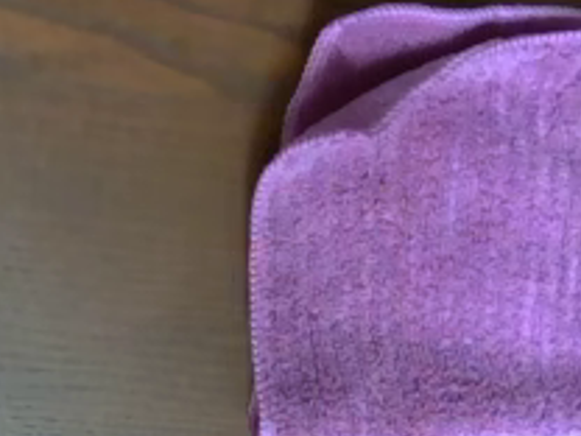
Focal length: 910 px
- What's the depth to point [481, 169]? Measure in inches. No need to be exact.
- Approx. 12 in.
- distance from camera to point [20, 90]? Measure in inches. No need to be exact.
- Approx. 10 in.
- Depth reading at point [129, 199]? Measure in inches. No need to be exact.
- Approx. 11 in.
